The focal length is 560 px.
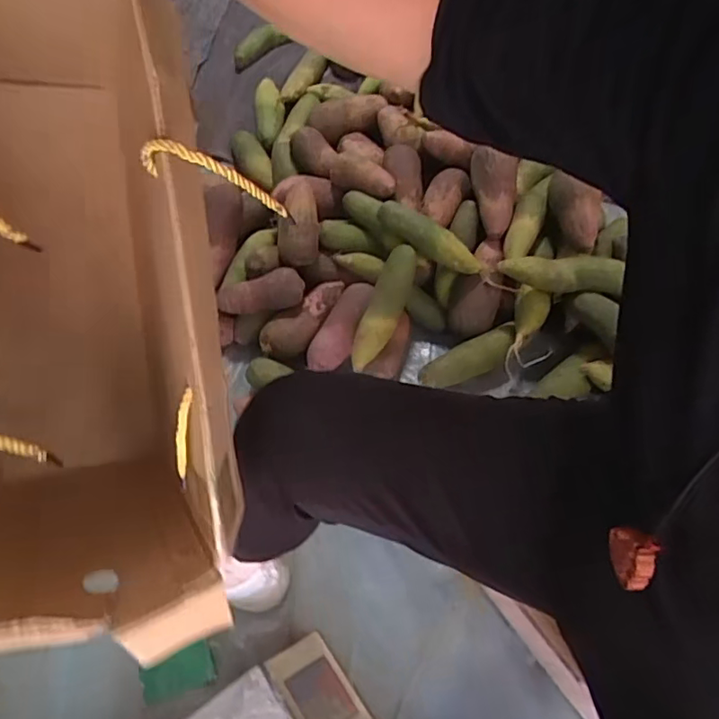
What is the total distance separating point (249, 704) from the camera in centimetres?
63.3

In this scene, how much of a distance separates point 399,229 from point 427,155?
214 mm

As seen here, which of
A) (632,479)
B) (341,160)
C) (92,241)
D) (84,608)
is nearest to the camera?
(84,608)

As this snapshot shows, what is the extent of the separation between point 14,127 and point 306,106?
80.1cm

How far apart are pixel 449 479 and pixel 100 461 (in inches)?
12.72

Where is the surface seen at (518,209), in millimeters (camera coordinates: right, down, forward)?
(263, -248, 936)

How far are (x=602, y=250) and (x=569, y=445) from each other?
20.78 inches

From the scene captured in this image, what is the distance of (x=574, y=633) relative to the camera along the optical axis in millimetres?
507

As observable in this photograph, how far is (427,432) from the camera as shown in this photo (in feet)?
1.677

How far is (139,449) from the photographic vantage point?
0.534 metres

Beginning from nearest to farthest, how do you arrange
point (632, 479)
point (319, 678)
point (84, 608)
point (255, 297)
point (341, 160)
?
1. point (84, 608)
2. point (632, 479)
3. point (319, 678)
4. point (255, 297)
5. point (341, 160)

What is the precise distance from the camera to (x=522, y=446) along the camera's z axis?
0.511 metres

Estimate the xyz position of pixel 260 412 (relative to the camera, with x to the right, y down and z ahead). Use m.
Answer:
(-0.084, 0.045, 0.480)

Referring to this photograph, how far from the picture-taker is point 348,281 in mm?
1009

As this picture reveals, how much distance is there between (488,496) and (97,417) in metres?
0.358

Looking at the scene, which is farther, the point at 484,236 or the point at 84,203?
the point at 484,236

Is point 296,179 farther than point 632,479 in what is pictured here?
Yes

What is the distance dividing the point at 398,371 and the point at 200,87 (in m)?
0.905

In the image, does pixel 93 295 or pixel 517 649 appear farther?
pixel 517 649

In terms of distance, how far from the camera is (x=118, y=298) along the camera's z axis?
563 millimetres

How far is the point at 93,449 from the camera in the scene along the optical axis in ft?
1.714

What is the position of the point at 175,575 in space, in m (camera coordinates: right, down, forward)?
(-0.118, 0.138, 0.361)

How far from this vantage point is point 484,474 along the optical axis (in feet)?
1.646
